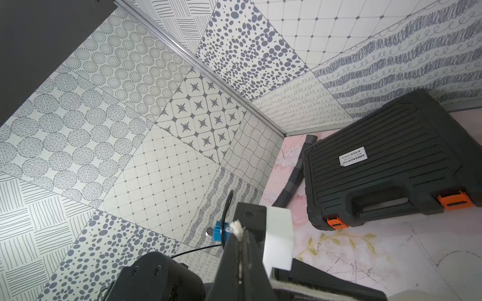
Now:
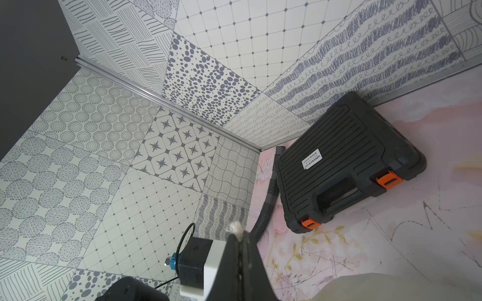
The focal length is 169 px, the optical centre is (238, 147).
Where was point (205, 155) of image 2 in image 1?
[229, 128]
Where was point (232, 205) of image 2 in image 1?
[247, 184]
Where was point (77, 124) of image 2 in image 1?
[109, 68]
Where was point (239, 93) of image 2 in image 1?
[283, 67]
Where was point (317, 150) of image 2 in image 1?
[362, 148]
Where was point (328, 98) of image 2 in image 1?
[388, 92]
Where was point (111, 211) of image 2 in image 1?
[132, 163]
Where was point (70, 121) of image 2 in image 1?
[102, 63]
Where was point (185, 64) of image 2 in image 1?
[231, 21]
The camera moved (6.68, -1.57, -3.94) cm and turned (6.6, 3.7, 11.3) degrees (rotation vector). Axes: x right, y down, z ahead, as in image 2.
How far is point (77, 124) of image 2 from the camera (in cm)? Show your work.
Same point in image 1: (109, 68)
Lens distortion: small, but non-square pixels can throw off triangulation
Depth by eye ≈ 67.5 cm
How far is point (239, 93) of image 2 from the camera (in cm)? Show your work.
Same point in image 1: (283, 67)
Lens distortion: small, but non-square pixels can throw off triangulation
Depth by eye ≈ 67.5 cm
